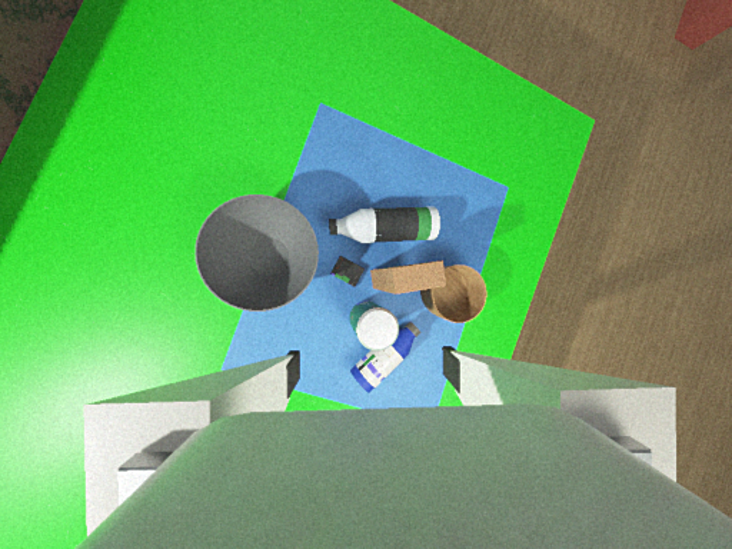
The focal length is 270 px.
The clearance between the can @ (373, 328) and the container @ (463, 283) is 8.4 cm.
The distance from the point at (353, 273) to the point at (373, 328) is 14.0 cm.
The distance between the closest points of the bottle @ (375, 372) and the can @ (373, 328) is 1.4 cm.
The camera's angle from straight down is 9 deg.
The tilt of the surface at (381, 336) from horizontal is 0 deg.
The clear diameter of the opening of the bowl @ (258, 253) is 17.4 cm.
